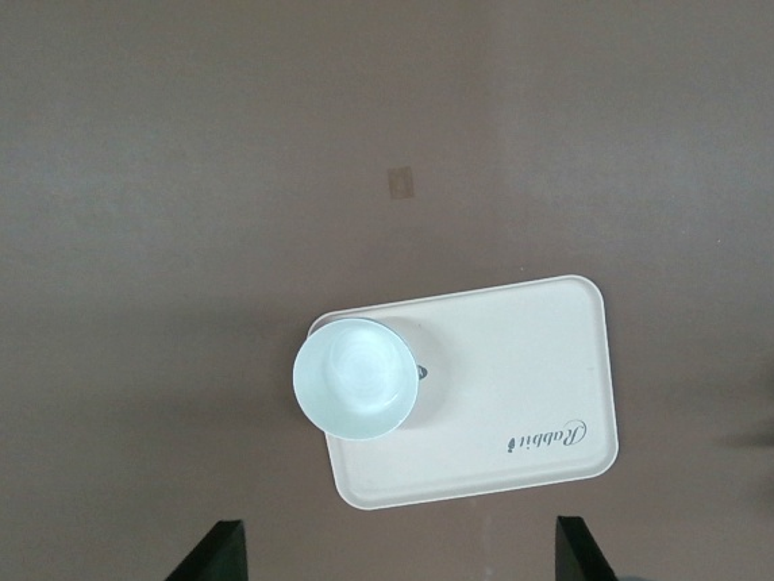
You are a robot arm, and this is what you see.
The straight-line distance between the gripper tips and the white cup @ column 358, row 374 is 37.6 centimeters.
